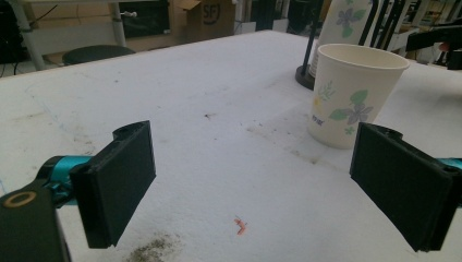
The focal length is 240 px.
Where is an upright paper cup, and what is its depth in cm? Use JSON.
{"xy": [352, 95], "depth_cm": 18.9}
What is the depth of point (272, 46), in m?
0.541
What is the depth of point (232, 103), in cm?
28.9
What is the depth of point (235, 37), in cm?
59.5
